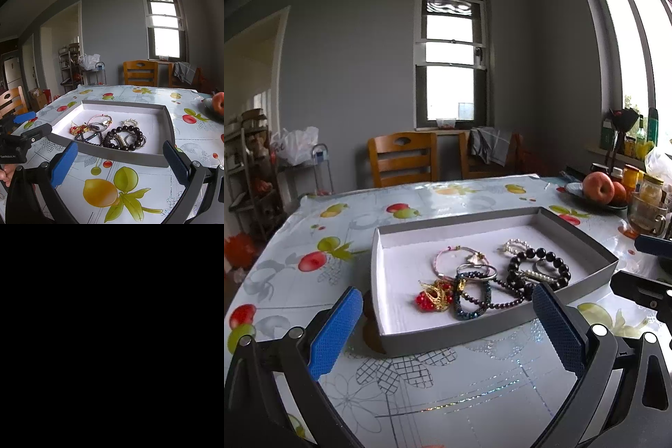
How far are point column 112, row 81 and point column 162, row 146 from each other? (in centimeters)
131.9
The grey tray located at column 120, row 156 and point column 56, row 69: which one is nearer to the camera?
grey tray located at column 120, row 156
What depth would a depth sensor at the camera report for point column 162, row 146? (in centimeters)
19.9
